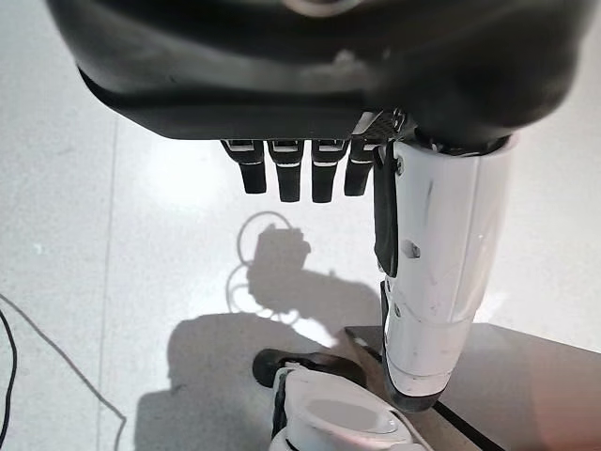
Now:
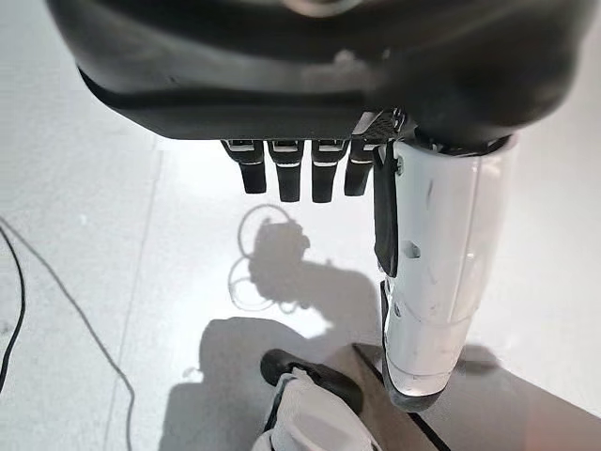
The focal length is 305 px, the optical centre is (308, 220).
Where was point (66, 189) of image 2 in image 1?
[15, 219]
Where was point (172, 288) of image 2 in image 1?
[145, 305]
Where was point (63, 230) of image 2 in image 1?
[18, 263]
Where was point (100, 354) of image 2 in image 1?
[77, 388]
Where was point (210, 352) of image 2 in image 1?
[197, 365]
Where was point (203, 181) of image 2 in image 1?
[163, 189]
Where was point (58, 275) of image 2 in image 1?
[19, 312]
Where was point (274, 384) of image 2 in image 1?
[270, 385]
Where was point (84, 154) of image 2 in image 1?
[30, 180]
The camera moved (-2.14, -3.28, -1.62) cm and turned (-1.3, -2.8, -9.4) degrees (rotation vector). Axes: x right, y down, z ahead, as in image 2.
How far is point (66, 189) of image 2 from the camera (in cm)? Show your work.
Same point in image 1: (15, 219)
Lens distortion: small
Corrected for the turn = (15, 219) rotated by (1.3, 2.8, 9.4) degrees = (46, 168)
Parallax in y = 168 - 189 = -21 px
Pixels from centre = 168 - 220 = -52 px
Depth = (focal length * move down - pixels from centre * move ahead) / parallax = (305 * (-3.28) - (-52) * (-1.62)) / (-21) = (-1000.4 - 84.24) / (-21) = -1084.64 / (-21) = 51.6 cm
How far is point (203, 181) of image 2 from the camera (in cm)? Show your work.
Same point in image 1: (163, 189)
Lens distortion: small
Corrected for the turn = (163, 189) rotated by (1.3, 2.8, 9.4) degrees = (188, 161)
Parallax in y = 161 - 181 = -20 px
Pixels from centre = 161 - 220 = -59 px
Depth = (focal length * move down - pixels from centre * move ahead) / parallax = (305 * (-3.28) - (-59) * (-1.62)) / (-20) = (-1000.4 - 95.58) / (-20) = -1095.98 / (-20) = 54.8 cm
